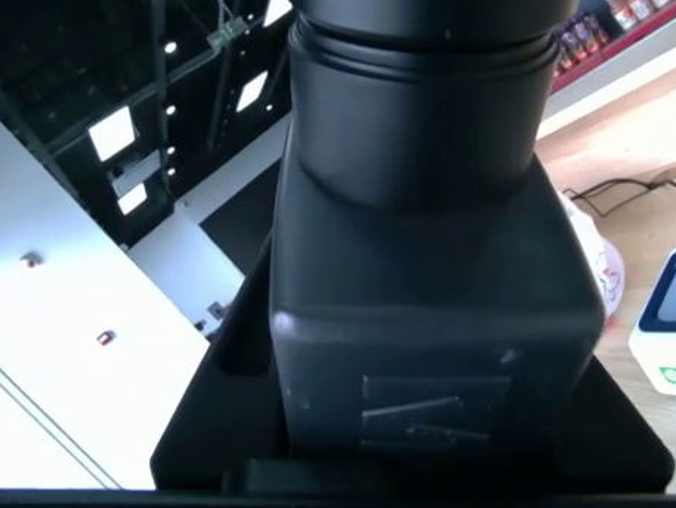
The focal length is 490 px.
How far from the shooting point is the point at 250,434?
0.071 metres

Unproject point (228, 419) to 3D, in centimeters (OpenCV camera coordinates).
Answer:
(-1.6, 2.5, 7.3)

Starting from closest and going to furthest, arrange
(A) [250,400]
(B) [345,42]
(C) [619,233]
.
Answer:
(B) [345,42] < (A) [250,400] < (C) [619,233]

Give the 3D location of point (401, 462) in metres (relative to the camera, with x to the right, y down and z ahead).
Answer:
(0.009, 0.030, 0.069)

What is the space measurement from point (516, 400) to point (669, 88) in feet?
2.456

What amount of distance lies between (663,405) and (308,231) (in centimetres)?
43.7

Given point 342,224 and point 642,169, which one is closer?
point 342,224

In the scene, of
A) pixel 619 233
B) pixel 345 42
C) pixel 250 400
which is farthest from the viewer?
pixel 619 233

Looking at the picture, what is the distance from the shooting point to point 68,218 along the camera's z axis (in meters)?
2.754

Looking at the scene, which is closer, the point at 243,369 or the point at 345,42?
the point at 345,42

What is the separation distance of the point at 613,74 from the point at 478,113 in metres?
0.695

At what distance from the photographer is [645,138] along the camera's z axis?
705 millimetres

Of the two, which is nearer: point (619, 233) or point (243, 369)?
point (243, 369)

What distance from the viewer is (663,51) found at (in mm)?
528

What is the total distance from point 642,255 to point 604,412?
0.598 metres

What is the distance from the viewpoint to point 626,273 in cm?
57.1

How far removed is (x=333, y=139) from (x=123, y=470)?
2966 millimetres

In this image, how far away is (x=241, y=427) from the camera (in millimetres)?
72

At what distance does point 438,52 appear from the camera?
0.051 metres

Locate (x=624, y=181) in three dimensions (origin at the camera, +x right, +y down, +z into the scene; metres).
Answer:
(0.456, -0.115, 0.757)

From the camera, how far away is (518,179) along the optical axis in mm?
64

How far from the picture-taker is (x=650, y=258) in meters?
0.558
